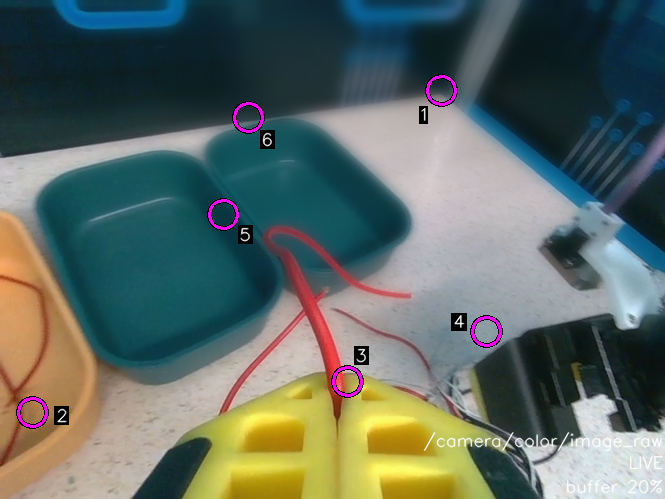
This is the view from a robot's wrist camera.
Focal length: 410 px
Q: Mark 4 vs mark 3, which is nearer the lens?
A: Mark 3.
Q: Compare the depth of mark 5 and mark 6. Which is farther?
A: Mark 6.
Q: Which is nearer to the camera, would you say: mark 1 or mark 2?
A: Mark 2.
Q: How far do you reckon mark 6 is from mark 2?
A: Approximately 18.7 in.
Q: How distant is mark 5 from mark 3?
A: Approximately 14.7 in.
